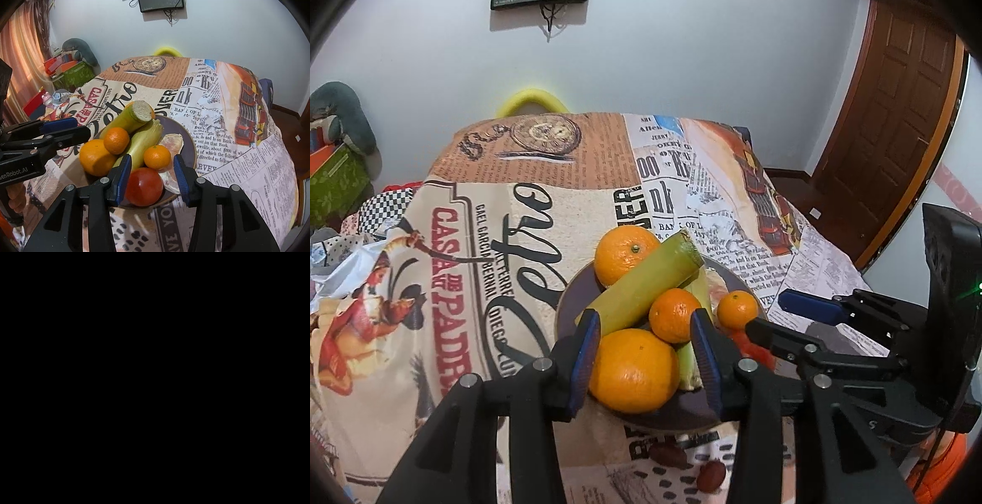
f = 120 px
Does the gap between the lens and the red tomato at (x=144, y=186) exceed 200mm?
No

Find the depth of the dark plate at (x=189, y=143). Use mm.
The depth is 195mm.

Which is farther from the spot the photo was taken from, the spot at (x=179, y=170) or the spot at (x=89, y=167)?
The spot at (x=89, y=167) is further away.

